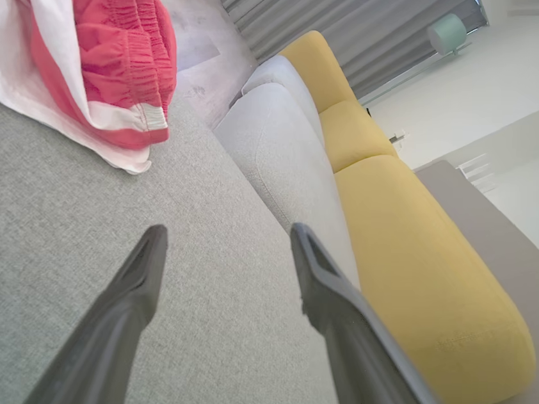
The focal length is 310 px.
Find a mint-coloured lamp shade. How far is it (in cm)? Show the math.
Location: (447, 31)
Edges: (438, 20), (456, 48)
Span in the image = √((456 − 438)² + (48 − 20)²) = 33 px
Physical span ≈ 27.7 cm
Distance = focal length × physical span ÷ span in the image = 310 × 27.7 ÷ 33 = 260.2 cm
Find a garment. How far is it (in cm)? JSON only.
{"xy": [89, 31], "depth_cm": 19.0}
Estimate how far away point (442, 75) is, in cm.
260.4
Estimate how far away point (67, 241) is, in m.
0.162
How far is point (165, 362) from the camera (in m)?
0.180
